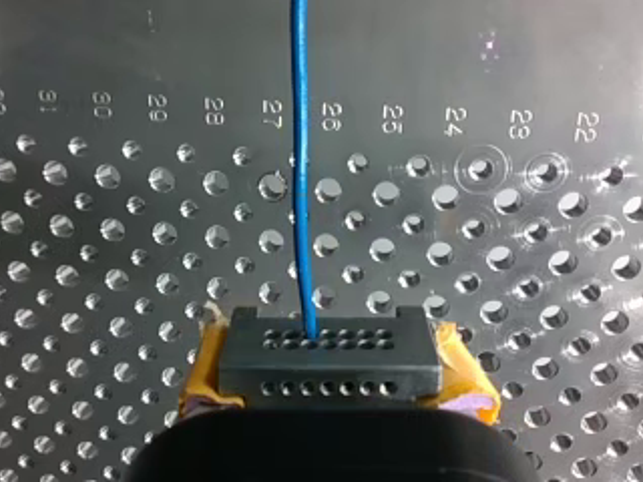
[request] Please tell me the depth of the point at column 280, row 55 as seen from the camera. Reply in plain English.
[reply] Looks like 19.7 centimeters.
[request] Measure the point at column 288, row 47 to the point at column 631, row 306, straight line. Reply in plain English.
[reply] Around 14.3 centimeters, point to point.
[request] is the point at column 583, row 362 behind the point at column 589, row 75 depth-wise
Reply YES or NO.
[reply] YES.
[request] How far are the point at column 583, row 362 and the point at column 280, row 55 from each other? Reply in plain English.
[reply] Roughly 14.9 centimeters.
